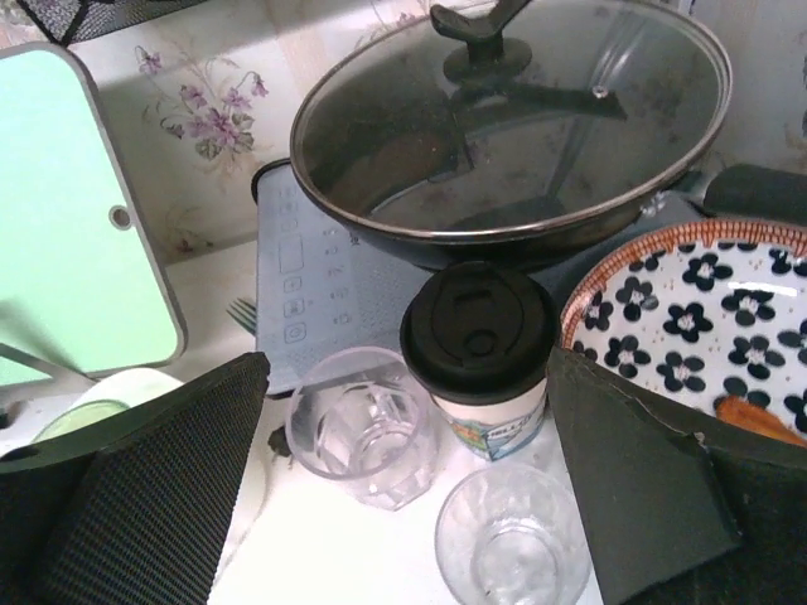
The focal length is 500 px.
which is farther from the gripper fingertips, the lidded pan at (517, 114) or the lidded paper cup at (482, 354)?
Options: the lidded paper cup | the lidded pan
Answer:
the lidded pan
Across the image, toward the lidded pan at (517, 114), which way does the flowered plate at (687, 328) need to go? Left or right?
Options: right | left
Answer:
left
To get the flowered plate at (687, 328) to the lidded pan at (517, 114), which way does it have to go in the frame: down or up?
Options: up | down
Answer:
up
